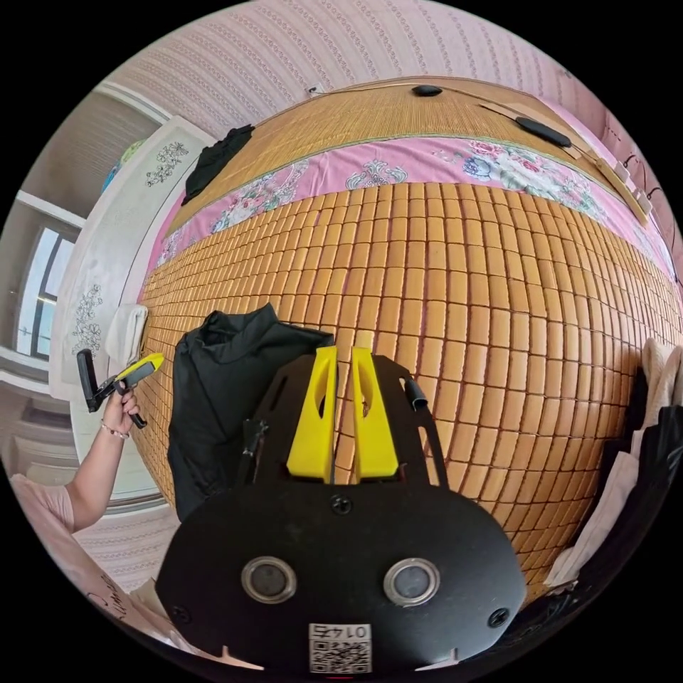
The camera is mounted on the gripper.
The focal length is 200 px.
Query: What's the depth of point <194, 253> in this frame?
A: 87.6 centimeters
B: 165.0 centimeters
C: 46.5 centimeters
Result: C
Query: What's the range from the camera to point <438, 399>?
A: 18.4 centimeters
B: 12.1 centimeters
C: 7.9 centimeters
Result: A
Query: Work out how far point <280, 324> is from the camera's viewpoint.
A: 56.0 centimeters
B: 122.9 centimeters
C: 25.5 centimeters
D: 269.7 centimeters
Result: C
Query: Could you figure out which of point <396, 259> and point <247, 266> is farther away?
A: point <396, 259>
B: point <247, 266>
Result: B
